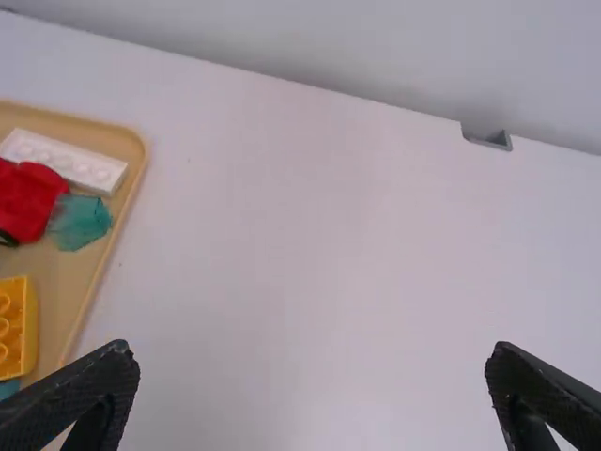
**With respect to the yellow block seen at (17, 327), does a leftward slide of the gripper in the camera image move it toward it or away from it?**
toward it

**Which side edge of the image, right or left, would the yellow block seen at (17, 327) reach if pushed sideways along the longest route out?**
right

